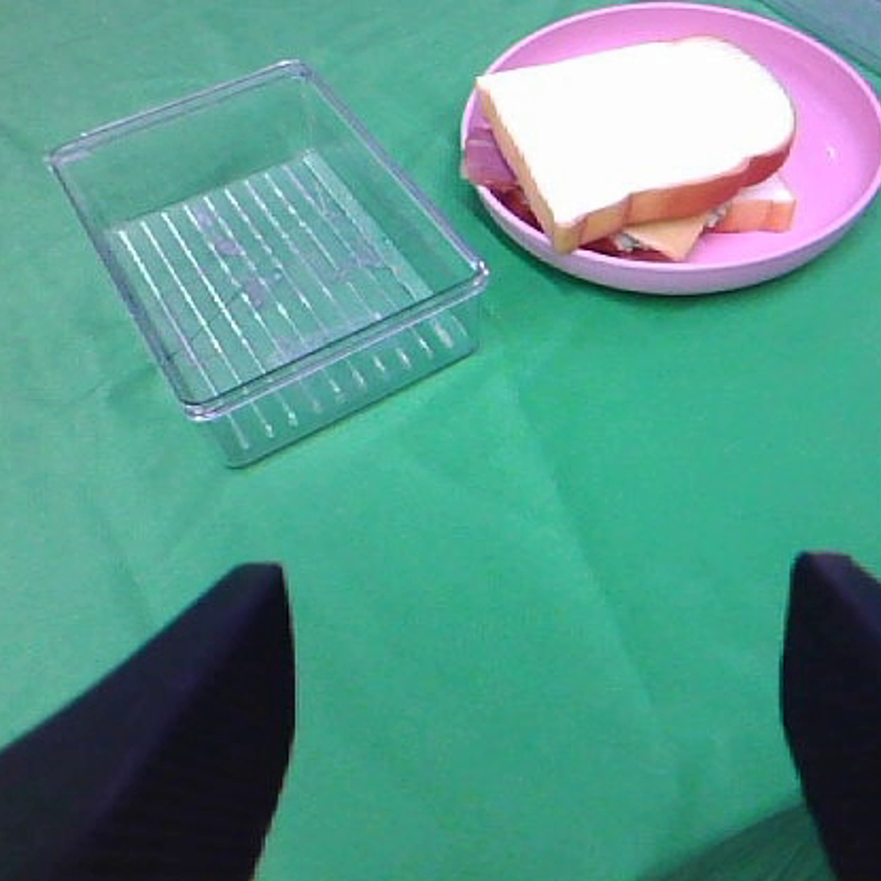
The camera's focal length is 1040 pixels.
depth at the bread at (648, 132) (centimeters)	48.8
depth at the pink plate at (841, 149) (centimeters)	53.7
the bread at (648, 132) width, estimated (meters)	0.138
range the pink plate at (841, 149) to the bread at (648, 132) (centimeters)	11.5
